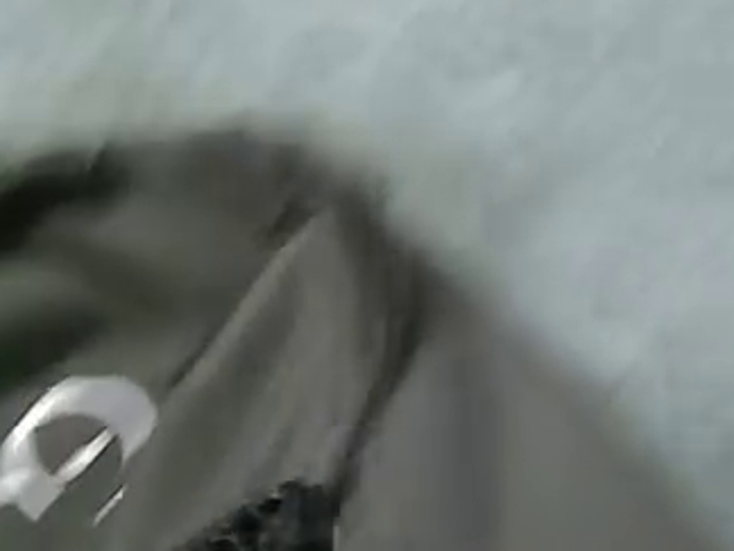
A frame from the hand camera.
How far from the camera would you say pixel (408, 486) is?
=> about 21.3 cm
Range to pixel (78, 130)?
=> about 25.4 cm
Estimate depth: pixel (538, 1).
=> about 23.0 cm
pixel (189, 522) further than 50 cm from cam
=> nope
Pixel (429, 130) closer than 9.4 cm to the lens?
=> nope
